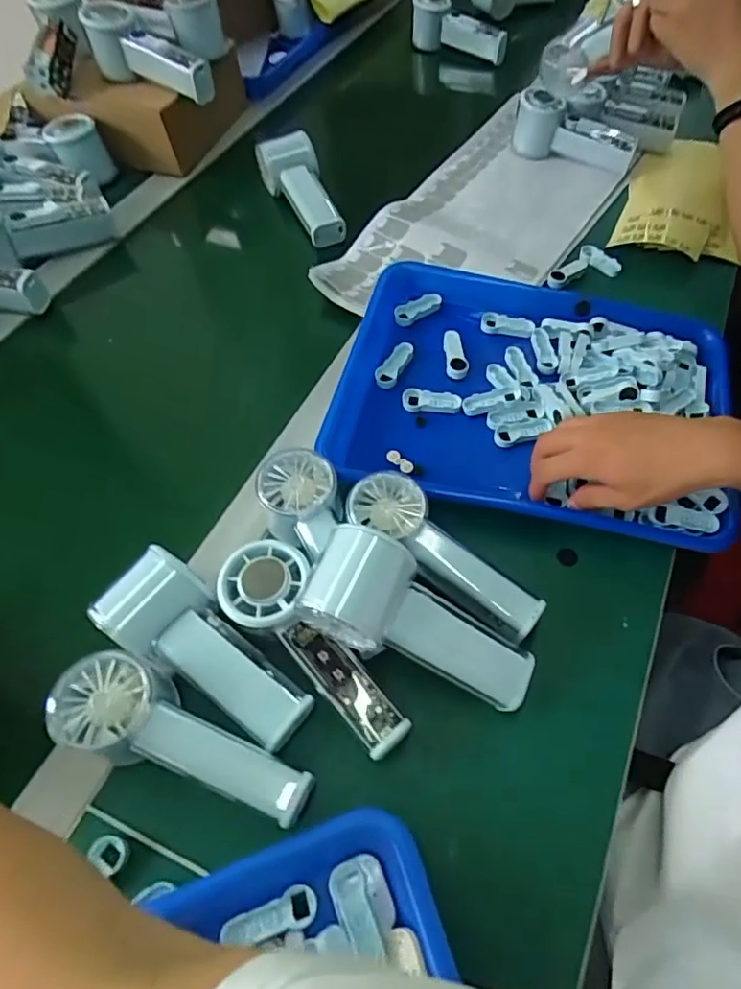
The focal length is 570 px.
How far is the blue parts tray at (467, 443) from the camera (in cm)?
49.5
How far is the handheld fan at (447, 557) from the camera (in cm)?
39.3
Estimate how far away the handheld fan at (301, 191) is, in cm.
63.6
